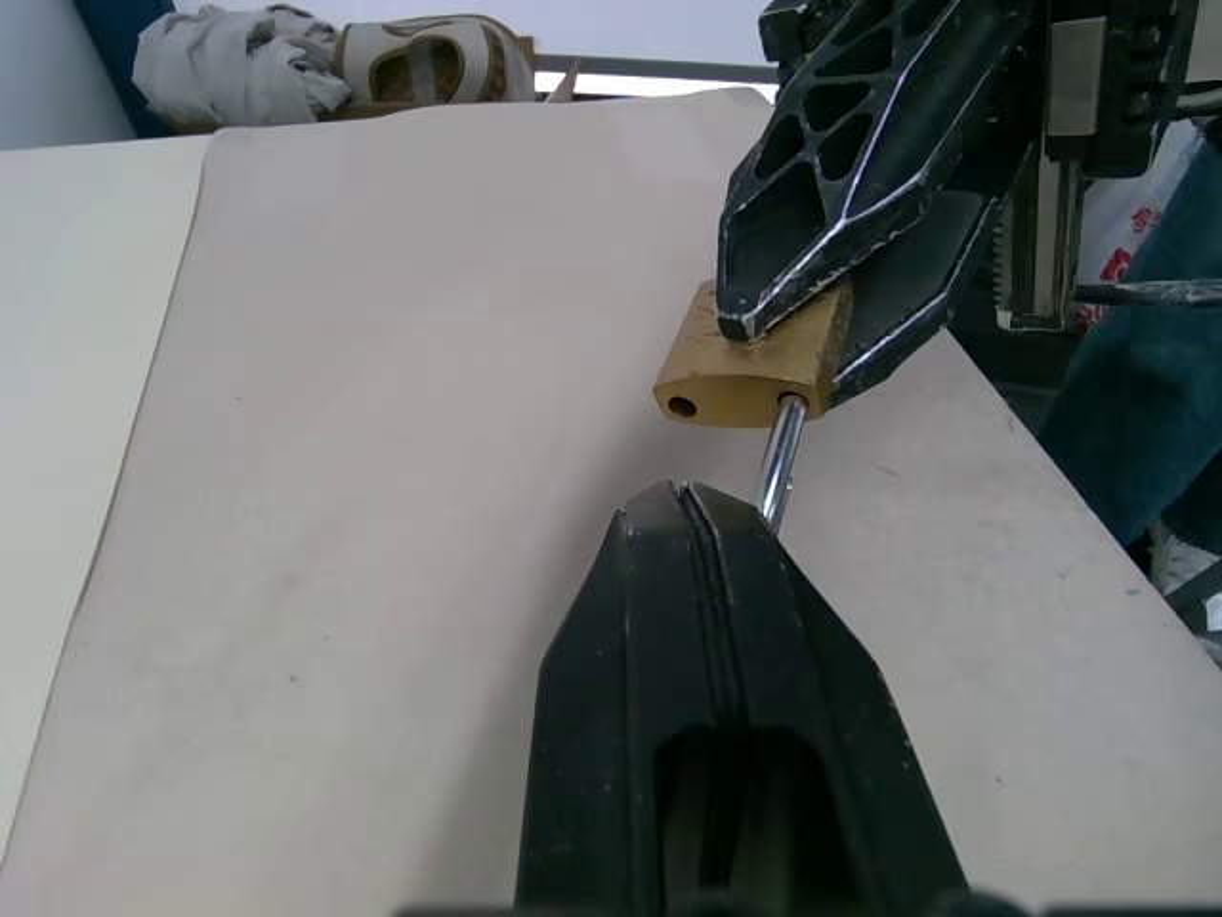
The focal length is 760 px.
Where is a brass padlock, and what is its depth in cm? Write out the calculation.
Location: (749, 354)
Edge pixels: (667, 355), (835, 355)
Apparent size = 835 - 667 = 168 px
Actual size ≈ 2.2 cm
Depth = focal length · actual size / apparent size = 760 · 2.2 / 168 = 10.0 cm
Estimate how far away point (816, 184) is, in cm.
10.0
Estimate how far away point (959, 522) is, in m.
0.281
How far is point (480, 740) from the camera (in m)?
0.223
